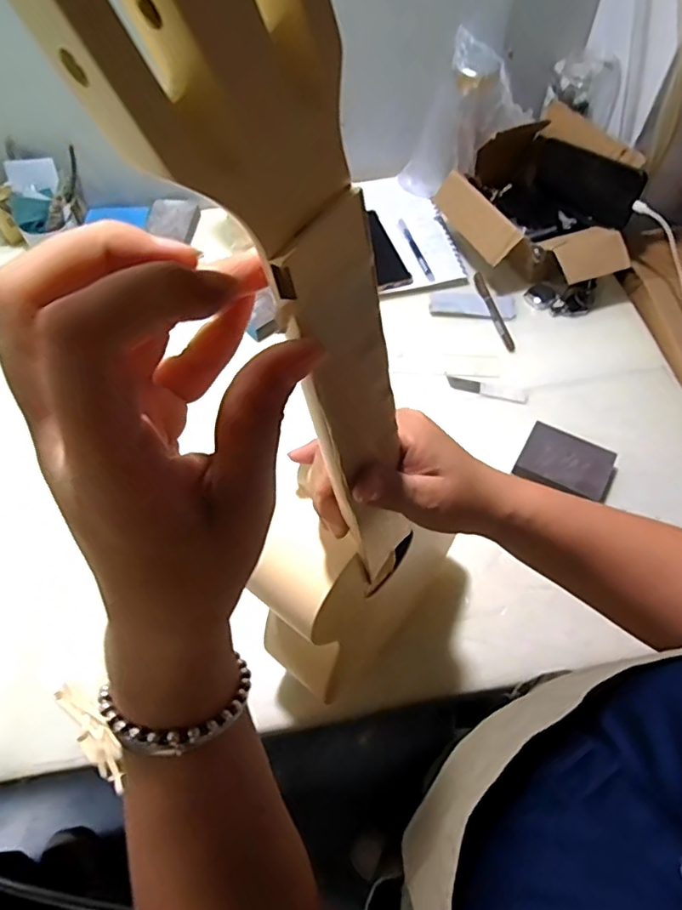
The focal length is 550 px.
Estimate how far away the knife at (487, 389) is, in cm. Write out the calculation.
Edges: (448, 382), (527, 396)
Real size across the view ≈ 10.3 cm
Size in pixels = √((527 − 448)² + (396 − 382)²) = 80 px
Distance from the camera = focal length × real size ÷ size in pixels = 550 × 10.3 ÷ 80 = 70.8 cm
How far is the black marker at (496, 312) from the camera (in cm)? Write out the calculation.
Edges: (474, 273), (513, 352)
Real size across the view ≈ 12.1 cm
Size in pixels = √((513 − 474)² + (352 − 273)²) = 88 px
Distance from the camera = focal length × real size ÷ size in pixels = 550 × 12.1 ÷ 88 = 75.6 cm
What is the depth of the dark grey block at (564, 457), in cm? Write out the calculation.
Edges: (523, 447), (611, 483)
Real size across the view ≈ 11.0 cm
Size in pixels = √((611 − 523)² + (483 − 447)²) = 95 px
Distance from the camera = focal length × real size ÷ size in pixels = 550 × 11.0 ÷ 95 = 63.7 cm
